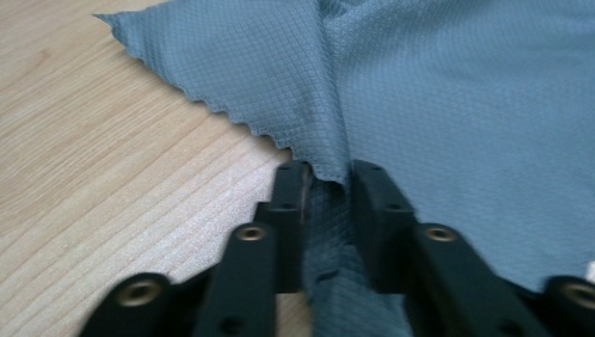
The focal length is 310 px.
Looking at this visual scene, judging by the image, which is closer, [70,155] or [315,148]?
[315,148]

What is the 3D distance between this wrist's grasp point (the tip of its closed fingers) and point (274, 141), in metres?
0.026

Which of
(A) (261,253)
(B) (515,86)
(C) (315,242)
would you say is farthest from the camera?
(B) (515,86)

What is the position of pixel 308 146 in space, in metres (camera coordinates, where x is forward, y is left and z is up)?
(0.104, -0.003, 0.008)

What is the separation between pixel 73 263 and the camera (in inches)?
4.49

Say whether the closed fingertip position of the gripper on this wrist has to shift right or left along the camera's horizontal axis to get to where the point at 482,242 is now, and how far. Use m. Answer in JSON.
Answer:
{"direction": "right", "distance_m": 0.047}

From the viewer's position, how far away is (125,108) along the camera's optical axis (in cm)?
14.5

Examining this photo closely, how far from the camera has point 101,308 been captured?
0.055 m

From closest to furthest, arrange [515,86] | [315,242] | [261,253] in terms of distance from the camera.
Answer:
1. [261,253]
2. [315,242]
3. [515,86]

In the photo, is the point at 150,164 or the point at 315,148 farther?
the point at 150,164

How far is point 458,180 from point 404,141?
2.3cm

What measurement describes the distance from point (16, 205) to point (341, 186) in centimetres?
13.5

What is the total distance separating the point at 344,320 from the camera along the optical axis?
0.269 ft

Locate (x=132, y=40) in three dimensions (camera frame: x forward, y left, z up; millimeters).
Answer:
(154, 84, 66)

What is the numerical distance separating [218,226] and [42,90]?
0.124 m

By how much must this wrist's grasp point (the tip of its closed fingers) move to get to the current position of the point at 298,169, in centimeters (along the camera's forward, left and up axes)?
(-1.9, 0.9, 0.7)

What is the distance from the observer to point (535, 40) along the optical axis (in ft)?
0.467

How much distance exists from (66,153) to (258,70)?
0.095 m

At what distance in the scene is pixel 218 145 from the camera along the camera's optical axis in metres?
0.133

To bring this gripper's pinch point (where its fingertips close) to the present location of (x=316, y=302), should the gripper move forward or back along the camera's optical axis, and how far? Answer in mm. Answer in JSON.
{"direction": "back", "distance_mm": 29}

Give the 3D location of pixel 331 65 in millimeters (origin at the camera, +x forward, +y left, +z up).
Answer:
(125, -14, 43)

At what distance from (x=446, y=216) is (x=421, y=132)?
34 mm

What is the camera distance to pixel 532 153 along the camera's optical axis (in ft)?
0.356

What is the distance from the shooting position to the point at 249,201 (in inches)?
4.73

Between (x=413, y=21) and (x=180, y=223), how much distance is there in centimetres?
13.8

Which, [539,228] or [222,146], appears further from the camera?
[222,146]

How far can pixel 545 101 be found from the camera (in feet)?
0.400
